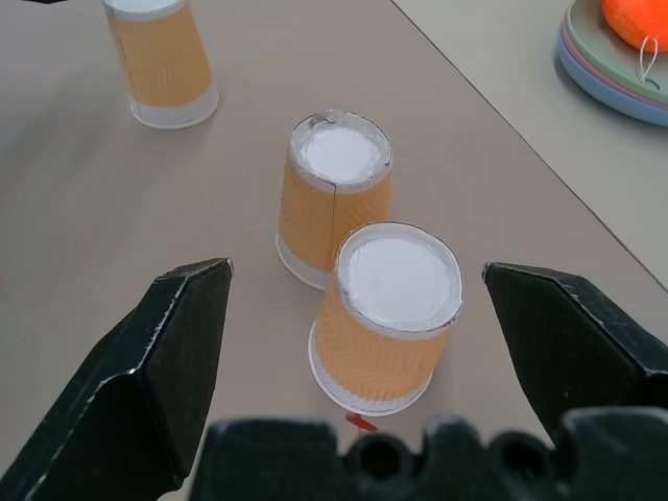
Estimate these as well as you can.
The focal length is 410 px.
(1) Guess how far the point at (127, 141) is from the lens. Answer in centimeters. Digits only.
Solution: 31.3
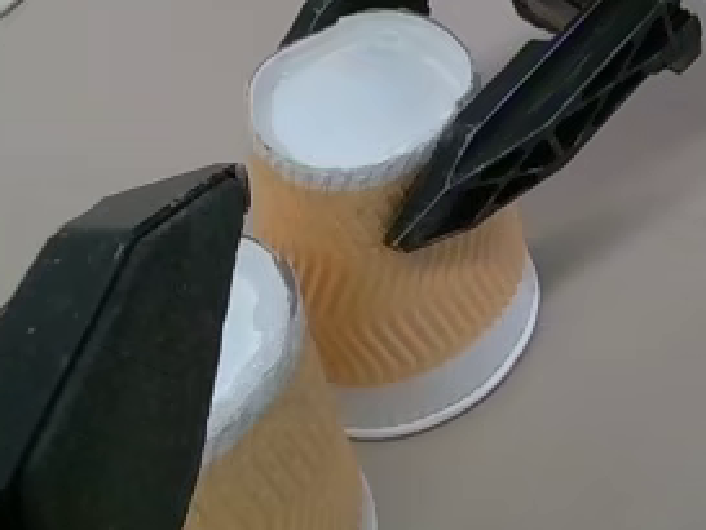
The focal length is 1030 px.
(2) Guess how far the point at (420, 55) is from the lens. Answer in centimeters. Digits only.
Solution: 21.3
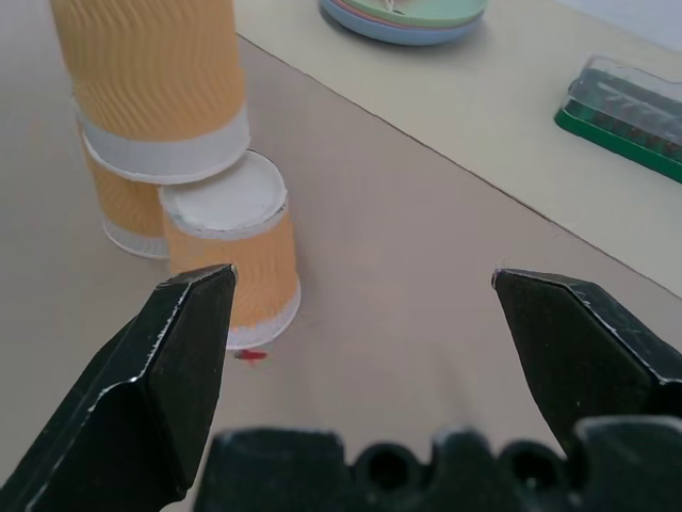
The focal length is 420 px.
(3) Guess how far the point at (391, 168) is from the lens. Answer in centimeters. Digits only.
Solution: 31.1
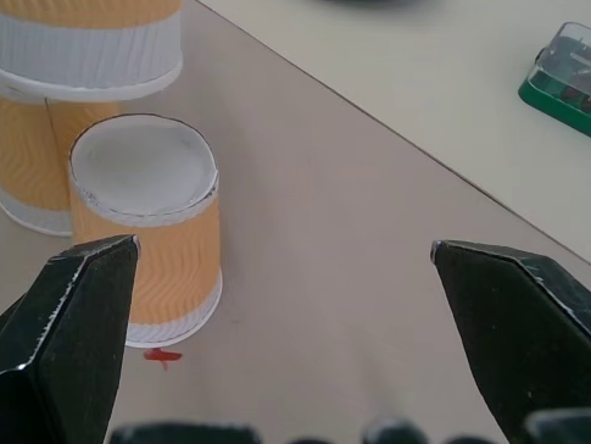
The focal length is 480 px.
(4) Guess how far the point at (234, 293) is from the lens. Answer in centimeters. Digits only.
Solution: 22.9
